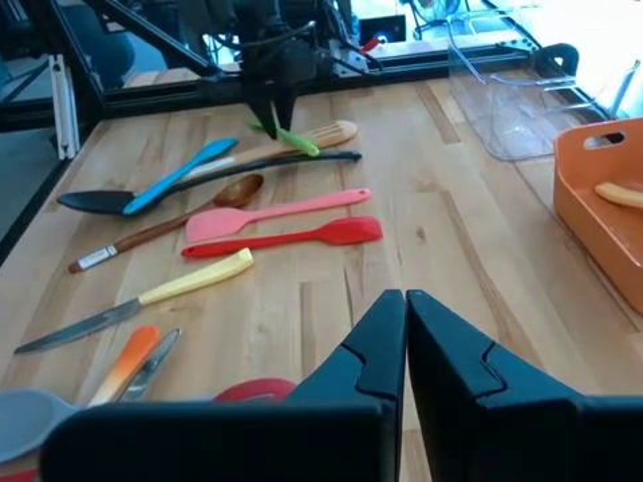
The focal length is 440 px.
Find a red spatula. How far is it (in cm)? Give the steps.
Pixel: (350, 229)
Edges: (182, 254), (380, 226)
Size in pixels = √((380 - 182)² + (254 - 226)²) = 200 px
True size ≈ 20.7 cm
Depth = focal length · true size / size in pixels = 440 · 20.7 / 200 = 45.5 cm
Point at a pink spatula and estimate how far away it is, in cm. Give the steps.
Pixel: (216, 222)
Edges: (184, 231), (347, 190)
Size in pixels = √((347 - 184)² + (231 - 190)²) = 168 px
True size ≈ 18.7 cm
Depth = focal length · true size / size in pixels = 440 · 18.7 / 168 = 49.0 cm
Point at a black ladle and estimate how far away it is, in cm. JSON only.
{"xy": [91, 201], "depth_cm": 49.2}
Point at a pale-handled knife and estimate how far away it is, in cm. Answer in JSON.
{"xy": [236, 263], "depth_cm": 42.6}
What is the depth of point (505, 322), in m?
0.370
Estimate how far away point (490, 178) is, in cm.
51.7
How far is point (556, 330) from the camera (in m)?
0.361
